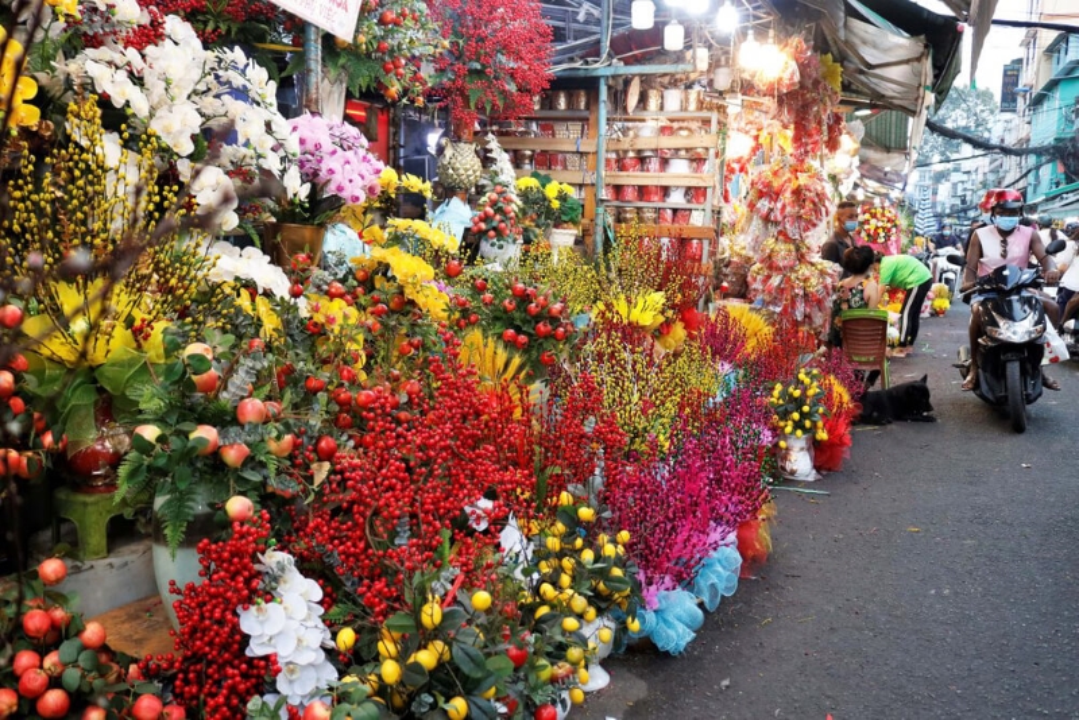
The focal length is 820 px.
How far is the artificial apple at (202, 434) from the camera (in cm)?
215.0
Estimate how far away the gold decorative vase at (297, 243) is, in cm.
356.2
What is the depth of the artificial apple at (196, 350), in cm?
221.9
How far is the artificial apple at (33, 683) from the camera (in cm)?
182.1
